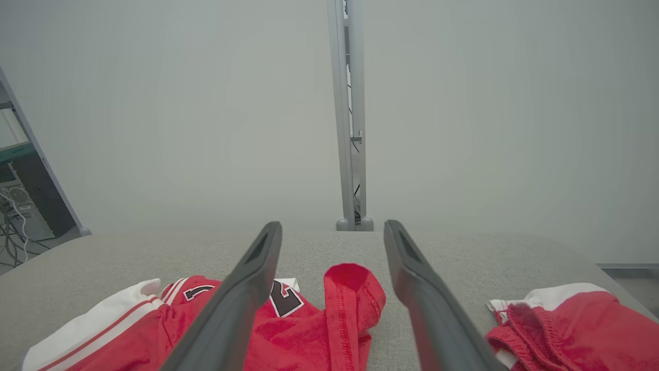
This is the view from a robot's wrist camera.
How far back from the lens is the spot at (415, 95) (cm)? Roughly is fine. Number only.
65
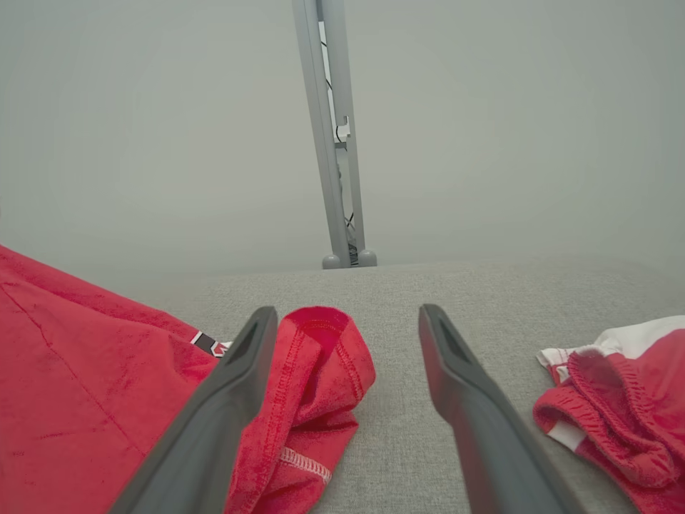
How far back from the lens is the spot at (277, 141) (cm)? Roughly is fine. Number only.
65
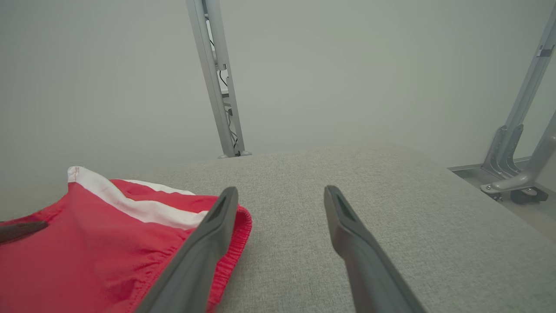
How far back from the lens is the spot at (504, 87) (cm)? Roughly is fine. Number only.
67
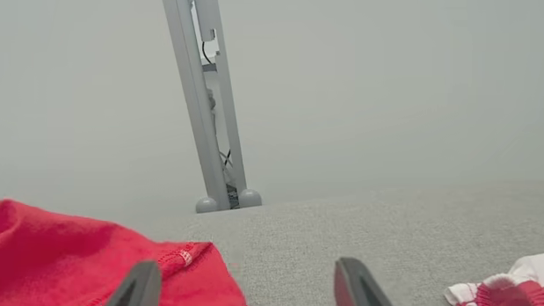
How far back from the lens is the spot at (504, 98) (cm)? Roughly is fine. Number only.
73
